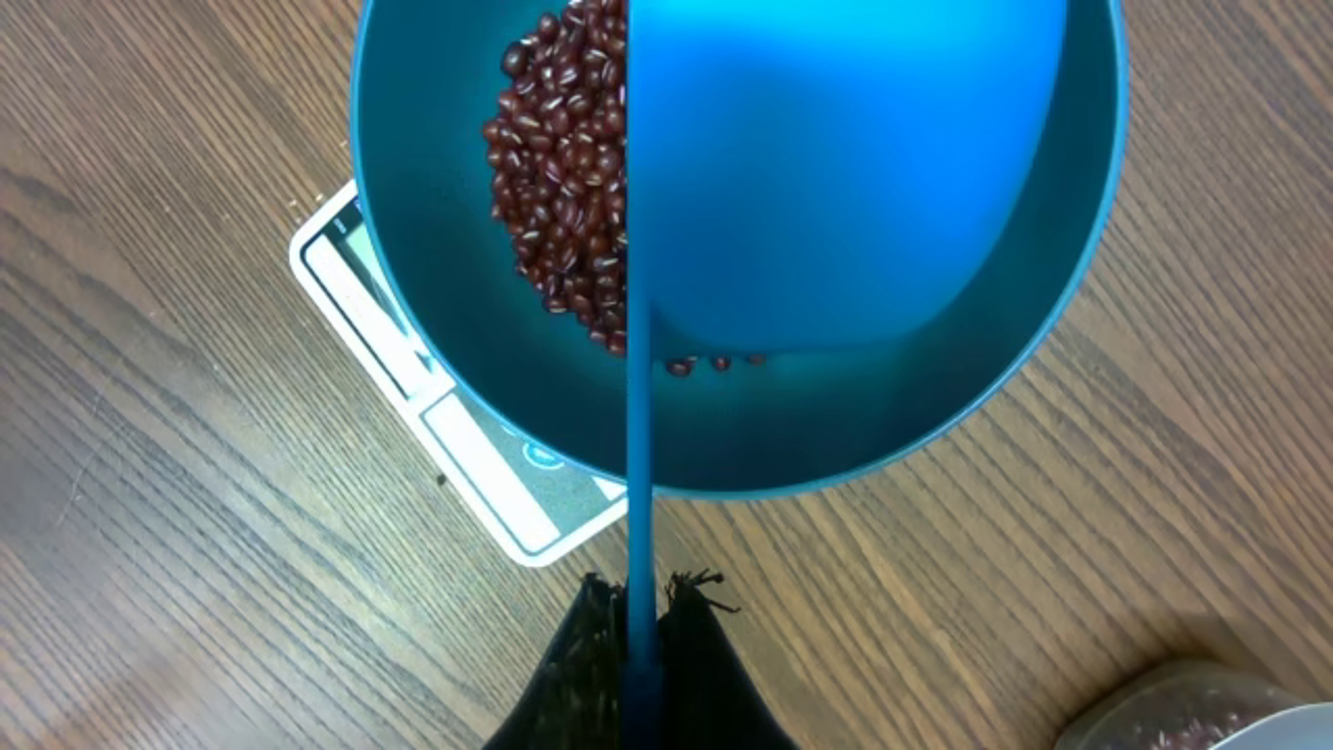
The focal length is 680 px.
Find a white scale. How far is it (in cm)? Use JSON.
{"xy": [538, 501], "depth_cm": 24.5}
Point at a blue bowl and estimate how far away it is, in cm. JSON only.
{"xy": [780, 428], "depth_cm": 18.0}
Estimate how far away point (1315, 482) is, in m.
0.24
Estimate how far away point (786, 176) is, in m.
0.17
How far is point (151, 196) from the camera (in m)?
0.26
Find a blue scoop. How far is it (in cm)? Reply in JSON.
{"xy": [840, 115], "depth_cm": 16.8}
